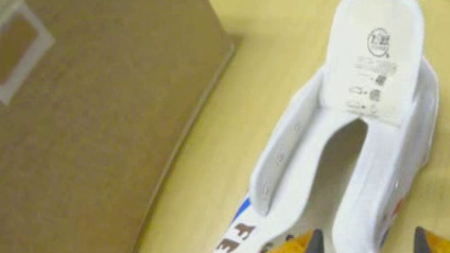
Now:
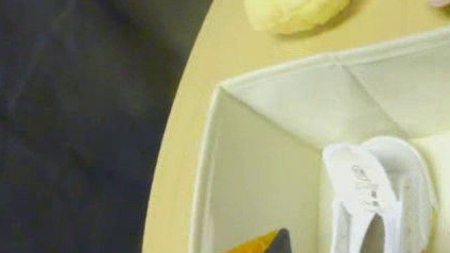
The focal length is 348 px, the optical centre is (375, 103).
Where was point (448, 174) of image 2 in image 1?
hidden
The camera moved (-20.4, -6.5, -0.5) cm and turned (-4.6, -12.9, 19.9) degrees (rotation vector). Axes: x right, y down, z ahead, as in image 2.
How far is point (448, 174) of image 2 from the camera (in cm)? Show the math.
Match in image 1: hidden, so can't triangulate
Depth ≈ 30.4 cm
